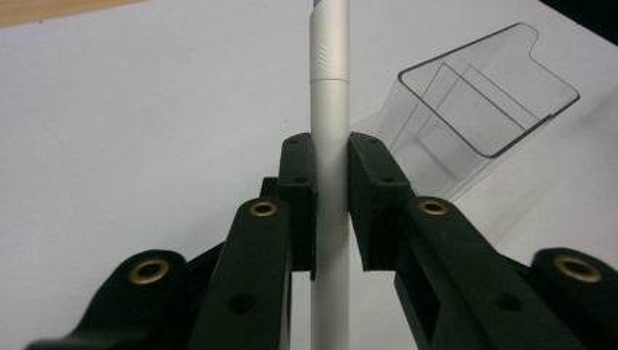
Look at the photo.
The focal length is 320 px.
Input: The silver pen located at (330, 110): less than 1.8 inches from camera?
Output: No
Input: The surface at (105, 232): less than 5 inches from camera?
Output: No
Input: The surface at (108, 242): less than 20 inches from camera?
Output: Yes
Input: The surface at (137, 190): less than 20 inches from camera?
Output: Yes
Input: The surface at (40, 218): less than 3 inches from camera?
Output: No
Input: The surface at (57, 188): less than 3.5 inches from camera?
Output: No
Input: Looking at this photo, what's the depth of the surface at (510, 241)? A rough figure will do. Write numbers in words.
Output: Nine inches
